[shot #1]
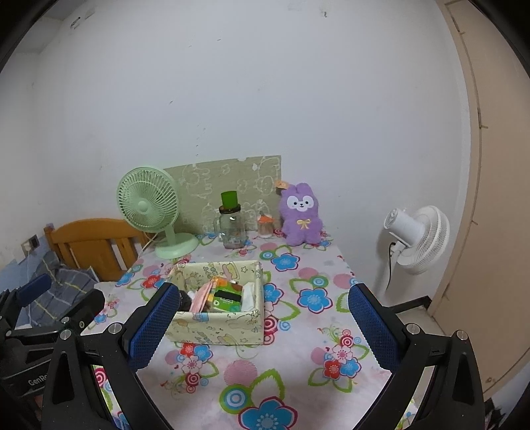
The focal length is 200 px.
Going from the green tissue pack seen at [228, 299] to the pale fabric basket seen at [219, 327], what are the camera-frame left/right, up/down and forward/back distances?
left 1.1 cm / down 3.5 cm / back 4.7 cm

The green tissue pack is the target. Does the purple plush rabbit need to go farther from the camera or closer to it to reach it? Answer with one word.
closer

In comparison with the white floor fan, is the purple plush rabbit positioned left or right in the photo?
left

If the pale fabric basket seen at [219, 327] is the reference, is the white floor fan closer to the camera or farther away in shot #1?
farther

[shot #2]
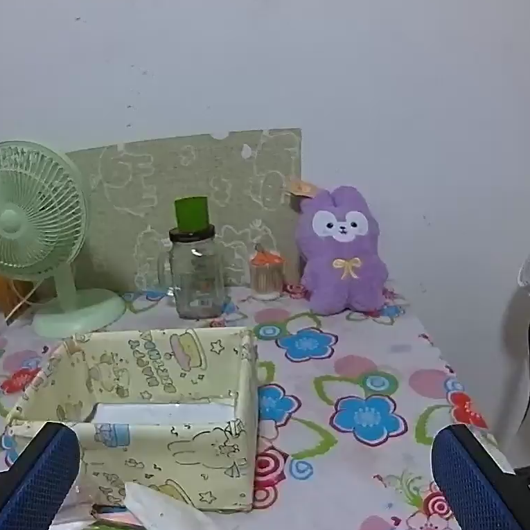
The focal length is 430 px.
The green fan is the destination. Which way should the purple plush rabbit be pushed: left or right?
left

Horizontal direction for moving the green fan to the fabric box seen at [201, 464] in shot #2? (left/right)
right

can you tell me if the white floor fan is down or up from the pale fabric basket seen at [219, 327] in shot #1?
up

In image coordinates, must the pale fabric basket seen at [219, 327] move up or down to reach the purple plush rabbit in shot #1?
up

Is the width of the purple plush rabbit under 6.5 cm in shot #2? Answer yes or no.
no

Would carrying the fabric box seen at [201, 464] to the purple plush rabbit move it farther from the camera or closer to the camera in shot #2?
farther

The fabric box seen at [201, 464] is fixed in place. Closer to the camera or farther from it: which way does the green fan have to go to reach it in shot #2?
closer

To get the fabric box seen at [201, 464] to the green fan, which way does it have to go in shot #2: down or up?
up

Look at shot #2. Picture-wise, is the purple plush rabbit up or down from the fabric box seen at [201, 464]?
up

